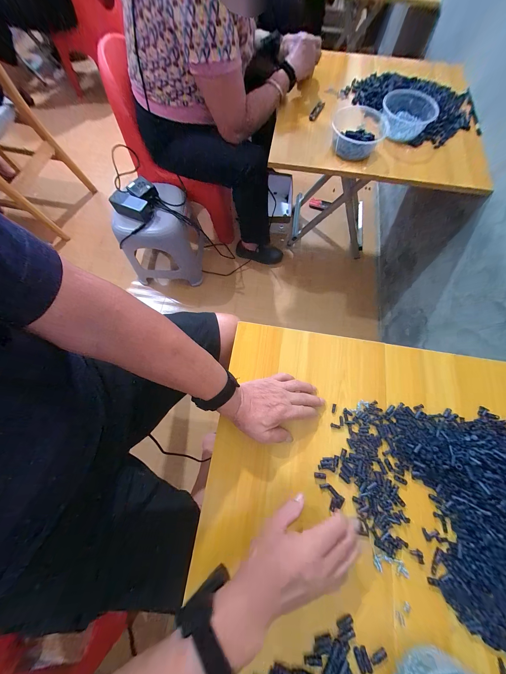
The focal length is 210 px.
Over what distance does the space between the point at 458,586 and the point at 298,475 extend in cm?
25.7

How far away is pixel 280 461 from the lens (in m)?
0.358

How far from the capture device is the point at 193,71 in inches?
24.87

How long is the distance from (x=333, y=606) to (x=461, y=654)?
16.4 centimetres

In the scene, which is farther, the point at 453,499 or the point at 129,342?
the point at 453,499

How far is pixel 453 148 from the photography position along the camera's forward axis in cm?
59.8

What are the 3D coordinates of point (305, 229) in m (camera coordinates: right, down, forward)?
(0.263, -0.536, 1.067)

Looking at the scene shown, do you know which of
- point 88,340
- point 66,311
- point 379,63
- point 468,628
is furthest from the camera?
point 379,63

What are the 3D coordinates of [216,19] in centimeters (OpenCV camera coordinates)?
(-10.0, -86.3, 58.0)

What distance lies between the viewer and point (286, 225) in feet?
3.752

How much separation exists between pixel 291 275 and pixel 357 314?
1.265 feet

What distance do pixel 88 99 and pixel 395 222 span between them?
254.1 centimetres

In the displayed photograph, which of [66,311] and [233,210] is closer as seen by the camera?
[66,311]

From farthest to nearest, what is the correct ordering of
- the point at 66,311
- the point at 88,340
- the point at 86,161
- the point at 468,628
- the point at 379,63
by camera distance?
the point at 86,161
the point at 379,63
the point at 468,628
the point at 88,340
the point at 66,311

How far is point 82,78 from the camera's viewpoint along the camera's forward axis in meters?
1.643

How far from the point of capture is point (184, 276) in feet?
3.449

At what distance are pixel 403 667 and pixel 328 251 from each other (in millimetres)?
1280

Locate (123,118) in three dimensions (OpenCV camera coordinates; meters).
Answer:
(-0.496, -0.834, 0.816)

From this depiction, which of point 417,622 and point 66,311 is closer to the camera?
point 66,311

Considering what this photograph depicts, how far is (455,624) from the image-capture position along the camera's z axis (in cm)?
29.2

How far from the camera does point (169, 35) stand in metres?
0.582

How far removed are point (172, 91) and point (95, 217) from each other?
3.772 ft

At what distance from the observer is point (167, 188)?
92.0cm
